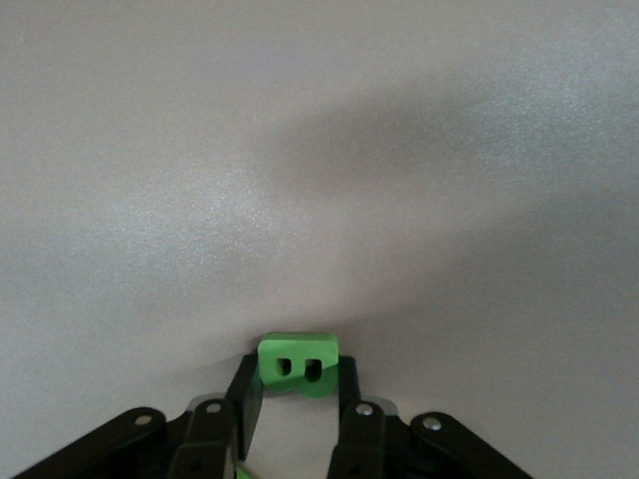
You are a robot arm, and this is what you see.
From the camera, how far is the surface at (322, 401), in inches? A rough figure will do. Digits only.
6
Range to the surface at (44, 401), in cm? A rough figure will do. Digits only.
17
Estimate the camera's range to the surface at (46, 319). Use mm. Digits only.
160
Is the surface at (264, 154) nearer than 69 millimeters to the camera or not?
Nope.
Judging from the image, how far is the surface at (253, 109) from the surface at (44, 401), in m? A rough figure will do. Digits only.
0.15
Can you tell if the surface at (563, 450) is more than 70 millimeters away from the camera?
Yep.
